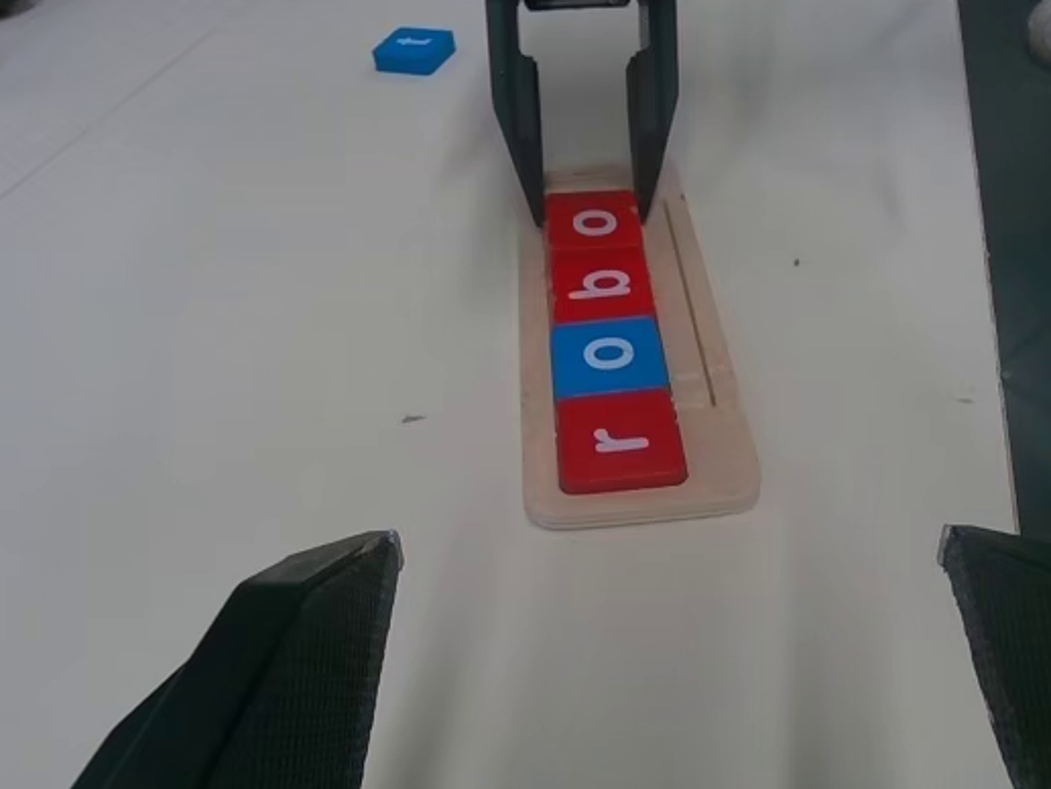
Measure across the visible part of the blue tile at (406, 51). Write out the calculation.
Physical span ≈ 3.6 cm
Opposite edges: (375, 49), (452, 54)
Span in pixels = √((452 - 375)² + (54 - 49)²) = 77 px
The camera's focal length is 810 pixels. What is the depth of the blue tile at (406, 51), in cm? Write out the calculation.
Distance = focal length × physical span / span in pixels = 810 × 3.6 / 77 = 37.9 cm
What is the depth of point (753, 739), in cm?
16.4
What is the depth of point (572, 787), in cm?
16.0
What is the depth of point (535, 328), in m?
0.249
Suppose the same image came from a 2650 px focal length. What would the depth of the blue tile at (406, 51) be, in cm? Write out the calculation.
Distance = focal length × physical span / span in pixels = 2650 × 3.6 / 77 = 123.9 cm
